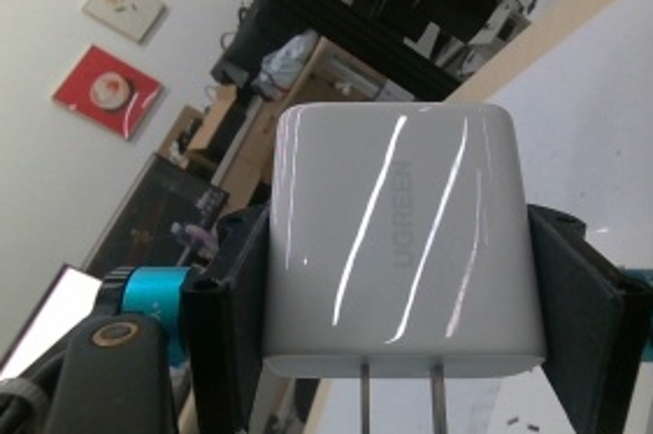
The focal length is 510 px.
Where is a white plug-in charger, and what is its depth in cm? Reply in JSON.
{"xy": [403, 295], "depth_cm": 9.0}
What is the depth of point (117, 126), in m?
3.48
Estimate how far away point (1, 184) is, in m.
3.13
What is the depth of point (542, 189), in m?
0.37
